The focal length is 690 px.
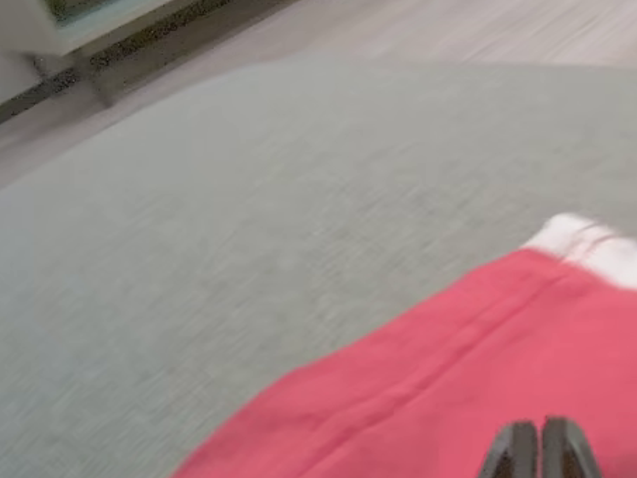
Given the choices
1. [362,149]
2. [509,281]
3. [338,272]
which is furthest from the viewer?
[362,149]

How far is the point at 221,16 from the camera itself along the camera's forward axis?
93.89 inches

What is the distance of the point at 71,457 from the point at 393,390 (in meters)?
0.132

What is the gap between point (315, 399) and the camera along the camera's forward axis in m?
0.139

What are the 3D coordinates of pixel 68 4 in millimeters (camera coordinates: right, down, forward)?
(-580, -553, 2077)

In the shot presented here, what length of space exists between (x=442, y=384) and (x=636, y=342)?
0.038m

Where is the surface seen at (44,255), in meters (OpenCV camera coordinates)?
(-0.120, 0.010, 0.367)

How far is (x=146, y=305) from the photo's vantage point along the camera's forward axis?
0.282 m

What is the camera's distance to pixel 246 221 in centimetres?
31.0

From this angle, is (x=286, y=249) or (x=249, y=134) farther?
(x=249, y=134)

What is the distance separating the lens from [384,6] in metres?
1.927

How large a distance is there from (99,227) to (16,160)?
5.672 ft

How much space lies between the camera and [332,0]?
2141mm

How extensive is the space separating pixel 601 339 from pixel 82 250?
27.4 cm

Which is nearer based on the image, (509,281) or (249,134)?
(509,281)

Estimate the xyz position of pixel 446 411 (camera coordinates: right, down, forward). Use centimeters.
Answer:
(2.2, 3.1, 12.6)

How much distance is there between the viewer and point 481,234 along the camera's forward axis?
0.231 metres

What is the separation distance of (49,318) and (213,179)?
99 mm

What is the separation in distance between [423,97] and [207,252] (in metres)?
0.142

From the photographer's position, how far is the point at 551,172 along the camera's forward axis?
0.251 metres

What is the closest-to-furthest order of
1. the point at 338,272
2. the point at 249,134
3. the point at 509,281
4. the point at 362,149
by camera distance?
1. the point at 509,281
2. the point at 338,272
3. the point at 362,149
4. the point at 249,134

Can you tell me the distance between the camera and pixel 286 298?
245mm
